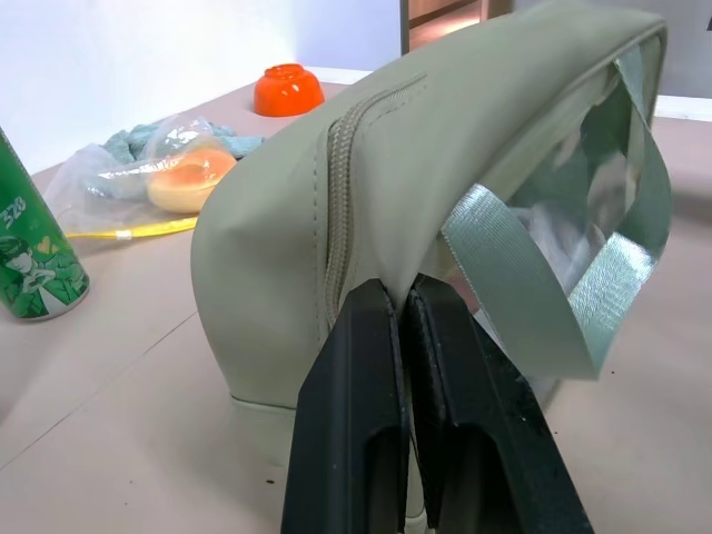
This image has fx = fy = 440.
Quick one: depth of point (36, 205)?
Looks like 28.8 cm.
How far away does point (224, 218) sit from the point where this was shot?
Roughly 11.7 cm.
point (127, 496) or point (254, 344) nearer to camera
It's point (254, 344).
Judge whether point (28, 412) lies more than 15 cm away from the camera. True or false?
True.
